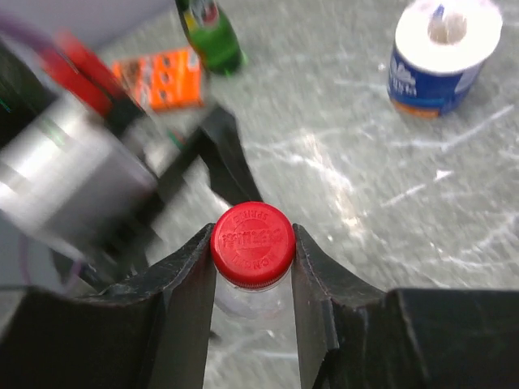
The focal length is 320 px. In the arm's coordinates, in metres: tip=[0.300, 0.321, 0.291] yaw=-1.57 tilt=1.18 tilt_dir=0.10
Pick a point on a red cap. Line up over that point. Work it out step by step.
Red cap: at (253, 239)
Going straight down, the gripper lands at: (254, 232)
Offset right in the image ~ 0.007 m
Offset up in the image ~ -0.008 m
Image right, in the arm's axes = (cos(yaw), sin(yaw)) = (cos(-1.57), sin(-1.57)) = (0.001, -1.000)
Image up, in the arm's axes = (-sin(yaw), cos(yaw)) = (1.000, 0.001)
Move = offset right * image right + offset up * image up = 0.007 * (0.001, -1.000) + (-0.008) * (1.000, 0.001) = (-0.008, -0.007) m
Goal = tip + move = (0.300, 0.321) + (-0.008, -0.007) = (0.292, 0.314) m
Distance to move = sqrt((-0.008)**2 + (-0.007)**2) = 0.011 m
Already lined up (within 0.02 m)? 0.011 < 0.02, so yes
